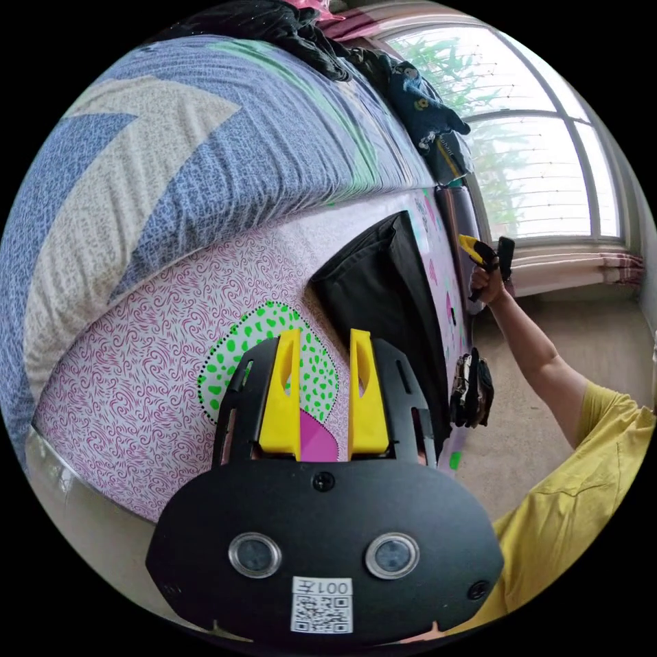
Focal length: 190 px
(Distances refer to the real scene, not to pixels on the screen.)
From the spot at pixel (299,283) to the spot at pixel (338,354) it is 107 millimetres.
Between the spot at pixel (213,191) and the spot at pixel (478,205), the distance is 2103 millimetres.
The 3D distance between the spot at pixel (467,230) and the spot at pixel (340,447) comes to 1507 millimetres.
